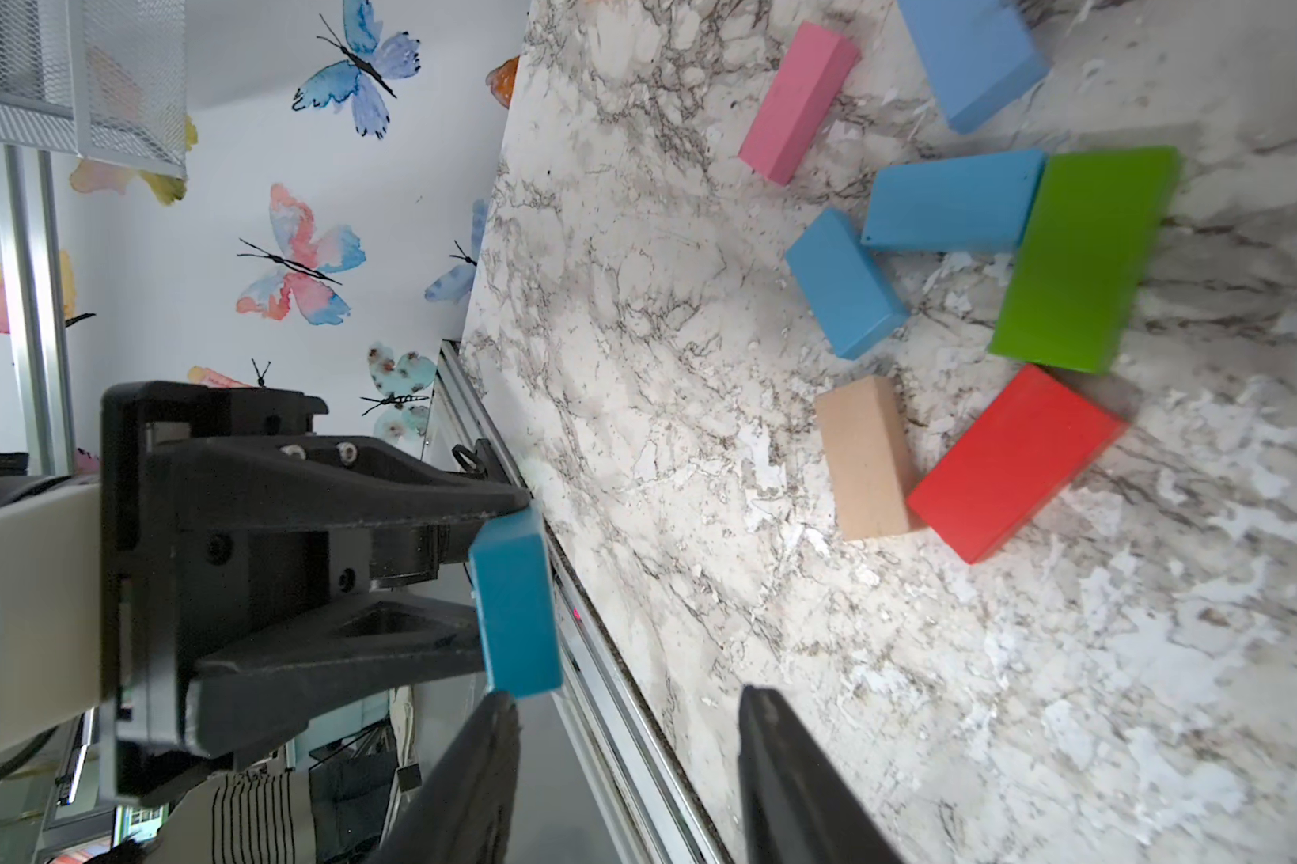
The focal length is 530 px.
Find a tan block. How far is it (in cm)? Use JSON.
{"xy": [869, 456], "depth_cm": 21.4}
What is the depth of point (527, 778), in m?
0.47
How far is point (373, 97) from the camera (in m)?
0.58
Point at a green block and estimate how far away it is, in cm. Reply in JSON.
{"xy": [1086, 259], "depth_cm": 16.0}
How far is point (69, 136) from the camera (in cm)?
38.4
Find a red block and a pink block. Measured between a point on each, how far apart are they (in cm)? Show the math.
Red block: at (1017, 463), depth: about 17.3 cm
Pink block: at (796, 104), depth: about 24.9 cm
Difference in the image plane: about 15.8 cm
Depth difference = 24.9 - 17.3 = 7.6 cm
Straight-line distance = sqrt(difference in the image plane^2 + depth difference^2) = sqrt(15.8^2 + 7.6^2) = 17.5 cm
